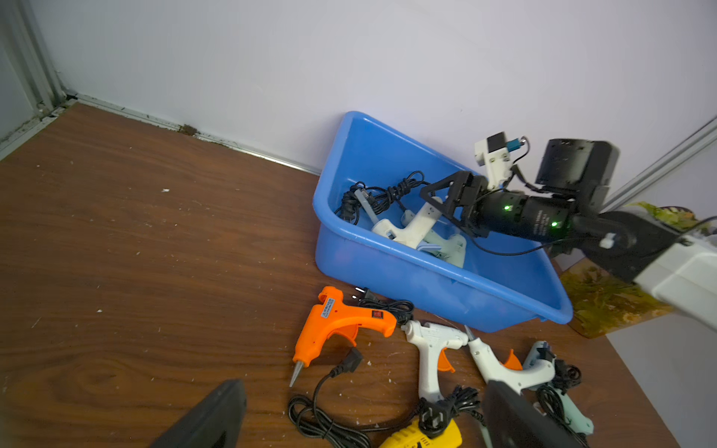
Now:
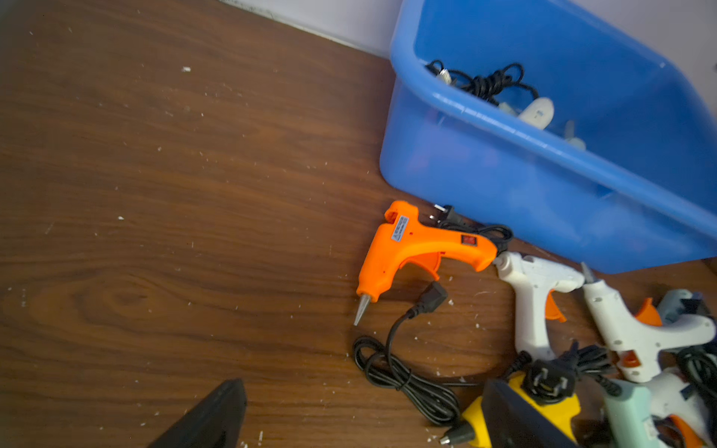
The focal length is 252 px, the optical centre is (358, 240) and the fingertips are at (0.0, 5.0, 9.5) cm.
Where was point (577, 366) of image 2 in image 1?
[454, 404]
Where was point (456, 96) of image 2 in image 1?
[354, 230]
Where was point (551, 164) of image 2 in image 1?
[425, 268]
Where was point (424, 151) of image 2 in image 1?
[343, 254]
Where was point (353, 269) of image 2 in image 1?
[291, 341]
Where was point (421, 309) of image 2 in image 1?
[340, 369]
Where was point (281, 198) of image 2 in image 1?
[236, 287]
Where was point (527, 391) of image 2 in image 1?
[420, 428]
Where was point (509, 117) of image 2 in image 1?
[393, 242]
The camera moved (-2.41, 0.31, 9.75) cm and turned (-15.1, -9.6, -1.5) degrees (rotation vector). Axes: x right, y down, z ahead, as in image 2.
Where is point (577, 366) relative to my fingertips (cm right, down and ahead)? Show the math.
Match in image 1: (454, 404)
Lens distortion: small
With the camera's turn undone = (454, 404) rotated by (15.1, 9.6, 1.5) degrees = (487, 333)
Shift in x = 487 − 577 = -90 px
Pixels from centre = 487 − 358 = 129 px
Depth = (focal length × move right − pixels from centre × move ahead) / shift = (252 × (-2.41) − 129 × 9.75) / (-90) = (-607.32 − 1257.75) / (-90) = -1865.07 / (-90) = 20.7 cm
Right of the camera ≈ 18.1 cm
Down from the camera ≈ 9.7 cm
Offset = (right, down, depth) − fingertips = (18.1, 9.7, 20.7) − (0.0, 5.0, 9.5) = (18.1, 4.7, 11.2) cm
Between the fingers? no
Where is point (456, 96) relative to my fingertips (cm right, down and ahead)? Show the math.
Match in image 1: (354, 230)
Lens distortion: small, but non-square pixels can throw off triangulation
Estimated depth ≈ 16.6 cm
Right of the camera ≈ 6.4 cm
Down from the camera ≈ -9.0 cm
Offset = (right, down, depth) − fingertips = (6.4, -9.0, 16.6) − (0.0, 5.0, 9.5) = (6.4, -14.0, 7.1) cm
Between the fingers? no
